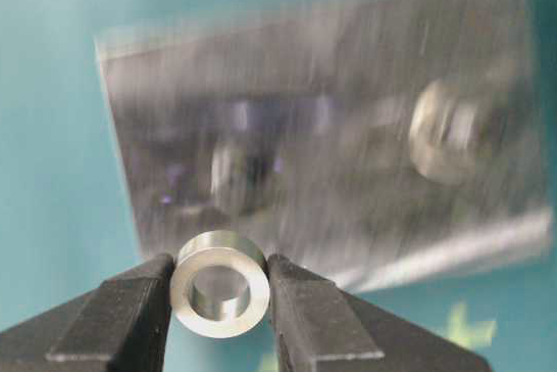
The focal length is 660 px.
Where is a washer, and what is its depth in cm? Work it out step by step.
Pixel: (213, 254)
Opposite edges: (220, 231), (220, 337)
Size in the image = 337 − 231 = 106 px
Actual size ≈ 2.6 cm
Distance from the camera = focal length × actual size / size in the image = 660 × 2.6 / 106 = 16.2 cm
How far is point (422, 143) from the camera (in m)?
0.211
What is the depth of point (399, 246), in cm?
24.2
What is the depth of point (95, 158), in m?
0.271
